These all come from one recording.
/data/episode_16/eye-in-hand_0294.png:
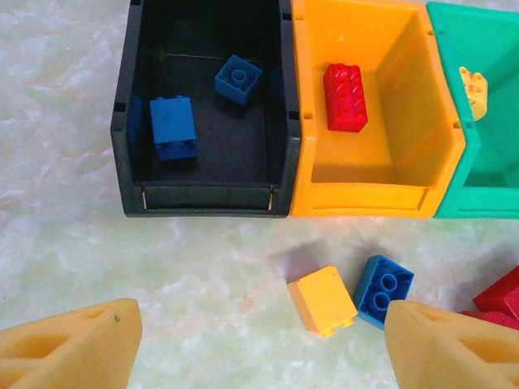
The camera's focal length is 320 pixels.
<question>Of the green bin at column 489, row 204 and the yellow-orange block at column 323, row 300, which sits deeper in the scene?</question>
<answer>green bin</answer>
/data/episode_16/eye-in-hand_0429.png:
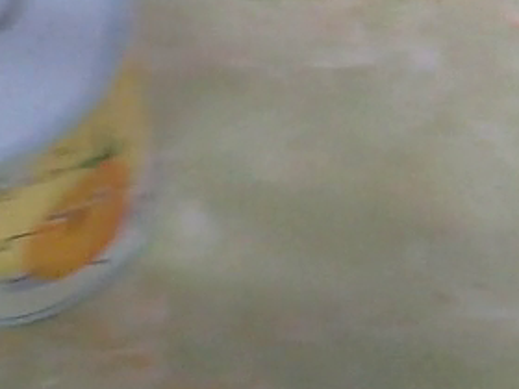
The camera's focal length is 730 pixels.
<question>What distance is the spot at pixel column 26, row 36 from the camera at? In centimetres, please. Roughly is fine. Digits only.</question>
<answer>14</answer>
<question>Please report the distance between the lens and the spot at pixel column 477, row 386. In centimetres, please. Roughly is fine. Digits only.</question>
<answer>17</answer>
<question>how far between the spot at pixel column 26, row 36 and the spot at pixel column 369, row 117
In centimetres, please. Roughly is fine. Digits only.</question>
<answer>10</answer>
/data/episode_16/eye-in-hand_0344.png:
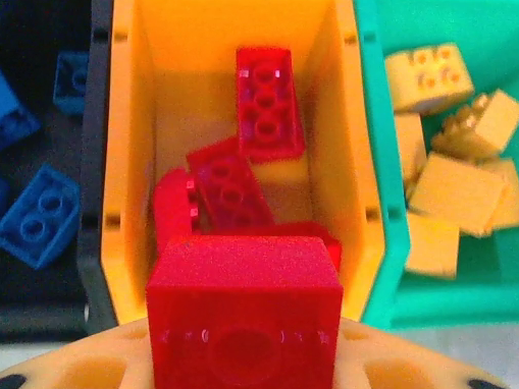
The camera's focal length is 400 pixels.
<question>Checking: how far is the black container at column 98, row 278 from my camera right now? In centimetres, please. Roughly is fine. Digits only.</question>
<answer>17</answer>
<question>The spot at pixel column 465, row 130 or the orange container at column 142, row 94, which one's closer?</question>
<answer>orange container at column 142, row 94</answer>
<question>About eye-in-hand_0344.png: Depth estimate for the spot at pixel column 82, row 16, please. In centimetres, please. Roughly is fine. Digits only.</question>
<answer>20</answer>
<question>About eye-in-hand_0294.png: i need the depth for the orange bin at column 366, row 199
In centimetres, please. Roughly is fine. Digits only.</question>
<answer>25</answer>
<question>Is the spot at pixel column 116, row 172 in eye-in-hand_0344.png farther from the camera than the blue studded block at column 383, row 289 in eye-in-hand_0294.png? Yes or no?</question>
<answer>No.</answer>
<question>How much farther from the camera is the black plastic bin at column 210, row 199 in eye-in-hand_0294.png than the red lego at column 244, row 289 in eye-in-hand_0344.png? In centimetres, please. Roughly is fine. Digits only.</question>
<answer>17</answer>
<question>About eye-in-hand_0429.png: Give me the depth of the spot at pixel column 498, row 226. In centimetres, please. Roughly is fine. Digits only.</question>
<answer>19</answer>
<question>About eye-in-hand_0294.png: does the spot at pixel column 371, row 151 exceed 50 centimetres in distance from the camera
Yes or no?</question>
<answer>No.</answer>
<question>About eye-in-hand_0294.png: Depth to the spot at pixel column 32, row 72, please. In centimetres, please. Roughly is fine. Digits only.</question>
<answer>29</answer>
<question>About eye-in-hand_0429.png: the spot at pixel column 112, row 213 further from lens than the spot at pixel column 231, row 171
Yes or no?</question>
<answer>No.</answer>
